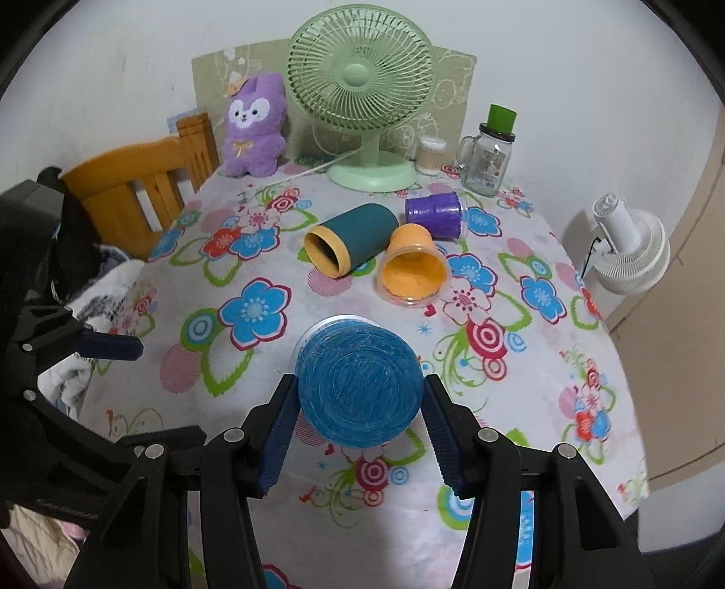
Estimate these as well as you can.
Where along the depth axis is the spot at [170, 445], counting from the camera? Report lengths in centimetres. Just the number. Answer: 10.1
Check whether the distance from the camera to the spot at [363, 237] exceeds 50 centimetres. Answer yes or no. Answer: No
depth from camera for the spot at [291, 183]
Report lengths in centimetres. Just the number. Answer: 47.4
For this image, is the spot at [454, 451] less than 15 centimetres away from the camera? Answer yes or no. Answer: Yes
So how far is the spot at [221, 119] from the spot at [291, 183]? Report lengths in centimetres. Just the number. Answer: 26.4
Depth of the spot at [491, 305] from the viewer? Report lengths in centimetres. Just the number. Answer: 31.4
